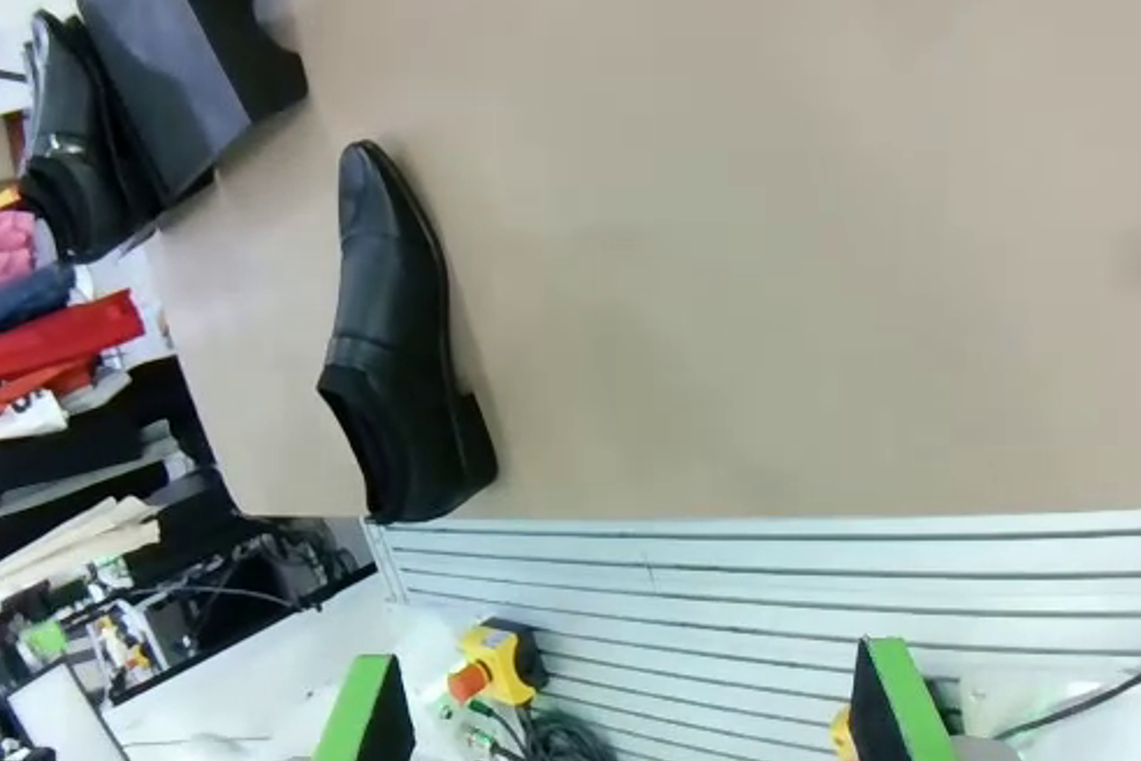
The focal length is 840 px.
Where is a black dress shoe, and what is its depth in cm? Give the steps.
Location: (418, 437)
Edges: (339, 164), (432, 519)
Size in the image = sqrt((432 - 339)^2 + (519 - 164)^2) = 367 px
Physical size ≈ 26.4 cm
Depth = focal length * physical size / size in the image = 840 * 26.4 / 367 = 60.4 cm
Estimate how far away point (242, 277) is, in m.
0.803
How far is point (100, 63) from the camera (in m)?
0.676
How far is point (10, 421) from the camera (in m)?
1.572
